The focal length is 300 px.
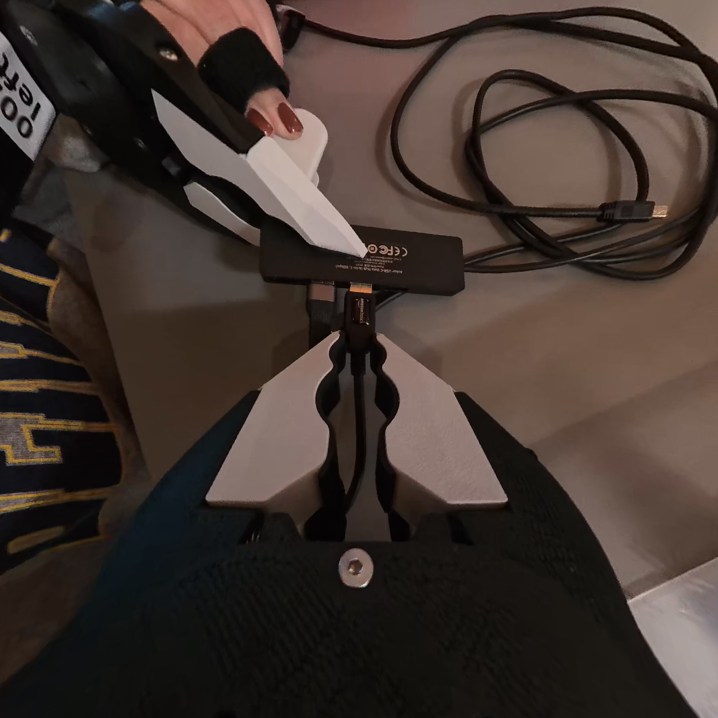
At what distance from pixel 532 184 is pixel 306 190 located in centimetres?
15.1

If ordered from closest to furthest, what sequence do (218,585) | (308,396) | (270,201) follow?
(218,585) < (308,396) < (270,201)

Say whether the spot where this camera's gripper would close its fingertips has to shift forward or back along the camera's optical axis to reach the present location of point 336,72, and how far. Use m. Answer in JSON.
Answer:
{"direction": "forward", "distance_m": 0.077}

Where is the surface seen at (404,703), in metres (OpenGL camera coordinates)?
(0.006, -0.043, -0.038)

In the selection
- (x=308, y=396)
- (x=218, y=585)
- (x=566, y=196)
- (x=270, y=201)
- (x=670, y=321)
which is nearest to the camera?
(x=218, y=585)

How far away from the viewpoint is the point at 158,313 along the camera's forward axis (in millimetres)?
193

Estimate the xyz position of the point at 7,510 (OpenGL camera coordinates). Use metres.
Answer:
(-0.174, -0.075, -0.149)

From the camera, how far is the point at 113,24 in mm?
100

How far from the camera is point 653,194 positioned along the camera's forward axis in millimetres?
183

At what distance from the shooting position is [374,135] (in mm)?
212

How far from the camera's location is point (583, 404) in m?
0.157

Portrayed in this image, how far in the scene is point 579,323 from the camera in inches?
6.61

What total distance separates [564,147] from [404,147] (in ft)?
0.339

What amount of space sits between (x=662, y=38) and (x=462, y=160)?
0.168 metres

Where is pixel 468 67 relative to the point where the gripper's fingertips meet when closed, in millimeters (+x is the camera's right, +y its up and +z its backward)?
(80, 199, -66)

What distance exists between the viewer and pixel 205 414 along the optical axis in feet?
0.571

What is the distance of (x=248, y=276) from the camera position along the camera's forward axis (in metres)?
0.194

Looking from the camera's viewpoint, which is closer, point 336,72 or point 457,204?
point 457,204

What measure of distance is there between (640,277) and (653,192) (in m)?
0.062

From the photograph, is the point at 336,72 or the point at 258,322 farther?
the point at 336,72

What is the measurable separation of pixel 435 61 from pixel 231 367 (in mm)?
260

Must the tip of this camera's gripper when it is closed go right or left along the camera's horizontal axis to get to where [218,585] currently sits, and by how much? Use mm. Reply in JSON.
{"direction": "left", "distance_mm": 22}

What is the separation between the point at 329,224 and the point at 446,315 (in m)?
0.083

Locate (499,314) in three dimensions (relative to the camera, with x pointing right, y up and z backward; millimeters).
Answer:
(81, 26, -173)

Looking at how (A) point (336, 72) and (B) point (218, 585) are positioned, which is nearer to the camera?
(B) point (218, 585)

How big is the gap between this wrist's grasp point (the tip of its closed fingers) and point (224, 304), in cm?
9.5

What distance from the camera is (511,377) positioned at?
0.539 feet
